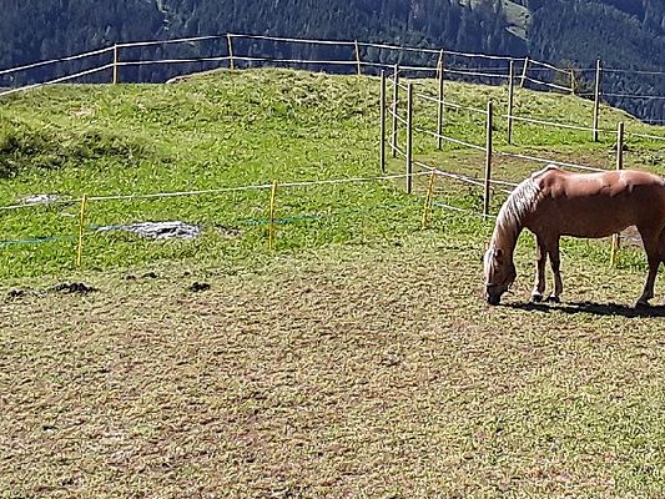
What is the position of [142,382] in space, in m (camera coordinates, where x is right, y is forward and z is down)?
(-1.73, 17.27, 1.23)

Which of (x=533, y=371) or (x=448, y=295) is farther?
(x=448, y=295)

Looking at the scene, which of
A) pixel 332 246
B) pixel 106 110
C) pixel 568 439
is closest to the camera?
pixel 568 439

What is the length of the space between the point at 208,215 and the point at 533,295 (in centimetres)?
702

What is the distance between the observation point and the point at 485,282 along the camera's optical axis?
66.2ft

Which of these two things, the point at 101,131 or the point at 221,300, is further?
the point at 101,131

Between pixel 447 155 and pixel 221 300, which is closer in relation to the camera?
pixel 221 300

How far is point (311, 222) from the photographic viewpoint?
2524 cm

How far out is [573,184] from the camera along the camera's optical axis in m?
19.7

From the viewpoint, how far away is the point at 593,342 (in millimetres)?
18346

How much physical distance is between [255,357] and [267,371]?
549 millimetres

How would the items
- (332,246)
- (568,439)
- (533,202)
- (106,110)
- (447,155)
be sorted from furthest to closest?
(106,110) → (447,155) → (332,246) → (533,202) → (568,439)

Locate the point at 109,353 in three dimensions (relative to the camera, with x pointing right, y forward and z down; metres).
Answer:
(-2.17, 18.41, 1.02)

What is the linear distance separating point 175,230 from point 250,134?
10.0 meters

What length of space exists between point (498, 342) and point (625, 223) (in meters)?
2.40

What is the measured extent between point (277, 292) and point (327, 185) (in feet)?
24.7

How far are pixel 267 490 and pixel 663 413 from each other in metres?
3.76

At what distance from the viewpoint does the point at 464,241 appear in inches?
929

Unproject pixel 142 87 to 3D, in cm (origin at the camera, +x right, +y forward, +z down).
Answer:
(-396, 3954, -341)

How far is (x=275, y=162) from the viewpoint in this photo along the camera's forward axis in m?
30.8

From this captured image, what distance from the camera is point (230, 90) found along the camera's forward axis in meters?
38.2

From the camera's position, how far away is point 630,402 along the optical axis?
16.1 metres

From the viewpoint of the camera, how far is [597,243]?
23.7 metres
